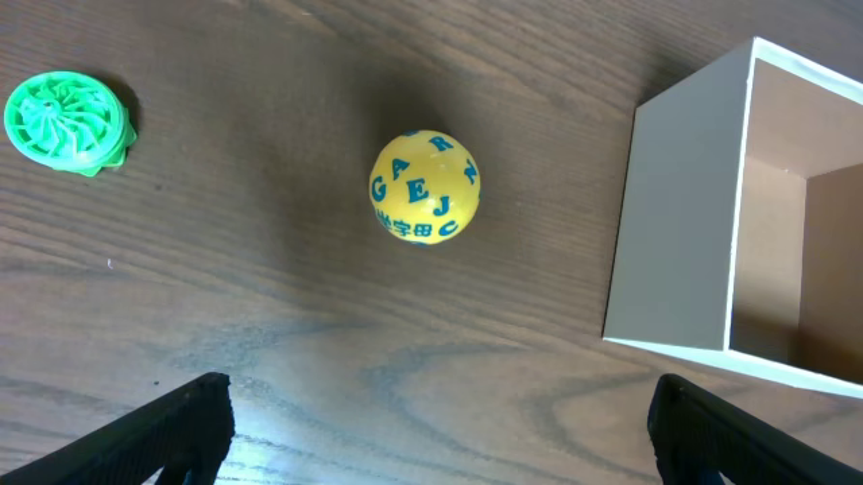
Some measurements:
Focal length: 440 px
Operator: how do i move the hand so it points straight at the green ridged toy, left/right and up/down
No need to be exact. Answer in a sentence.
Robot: You point straight at the green ridged toy after moving 19cm left and 3cm up.
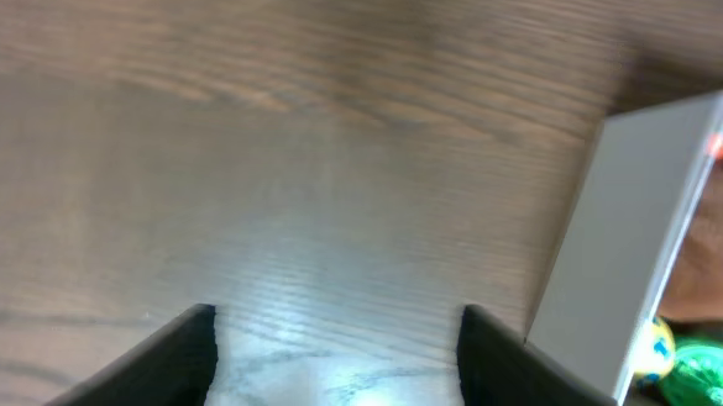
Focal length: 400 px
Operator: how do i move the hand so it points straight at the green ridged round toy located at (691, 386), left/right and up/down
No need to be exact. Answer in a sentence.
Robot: You point straight at the green ridged round toy located at (691, 386) after moving 24cm right and 16cm down.
